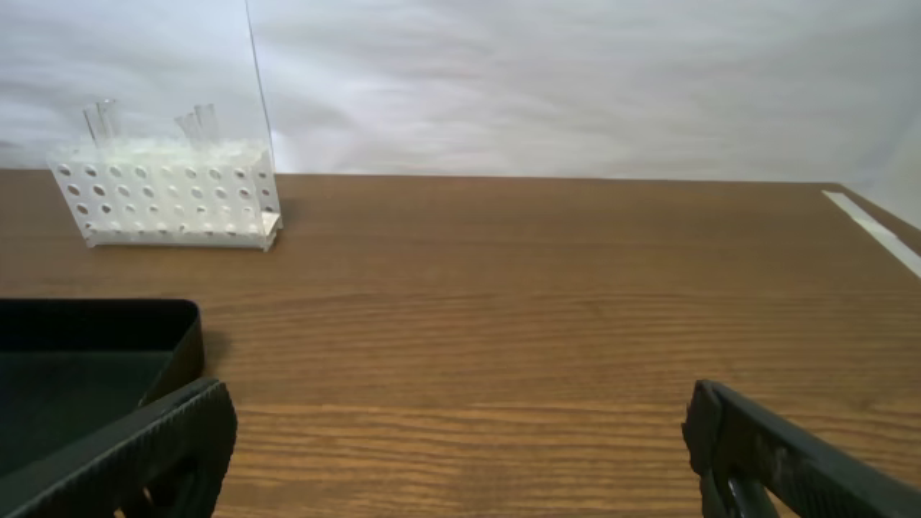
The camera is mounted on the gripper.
1. Determine if the end effector, advanced 40 cm along its pointing direction, would still be short of the black tray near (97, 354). (Y/N)
N
2. Is the gripper currently to the right of the black tray, so that it must move left? (Y/N)
Y
